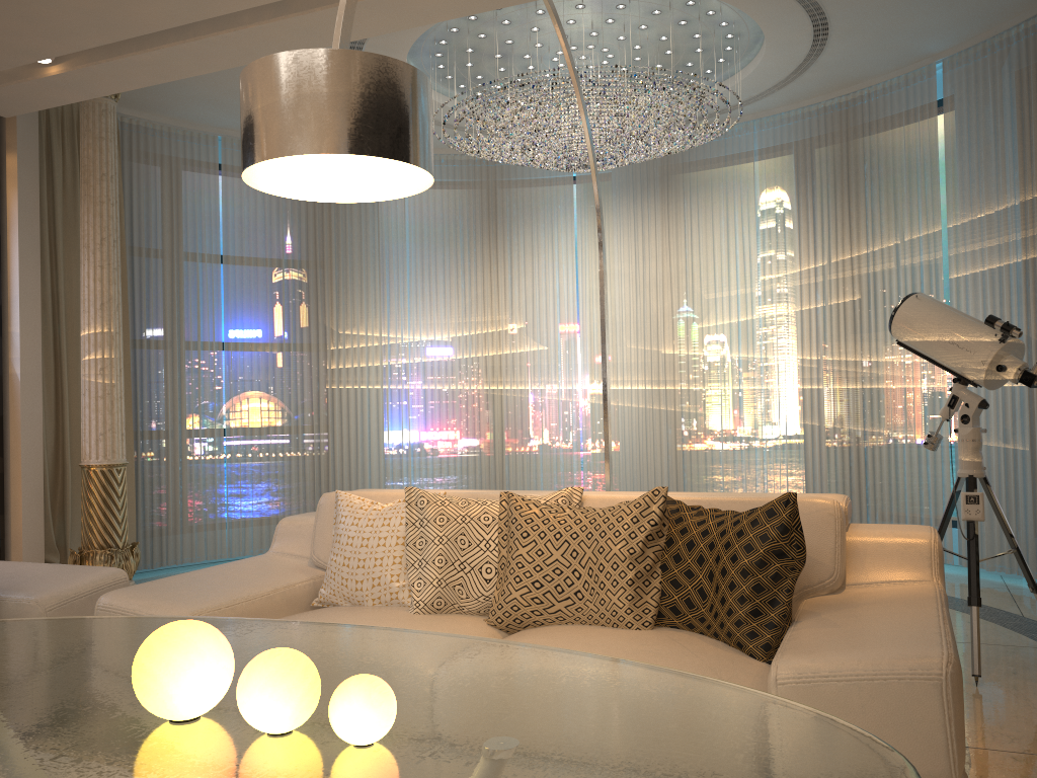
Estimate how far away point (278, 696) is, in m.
1.21
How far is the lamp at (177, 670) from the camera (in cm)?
133.5
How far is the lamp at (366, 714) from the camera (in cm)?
121.1
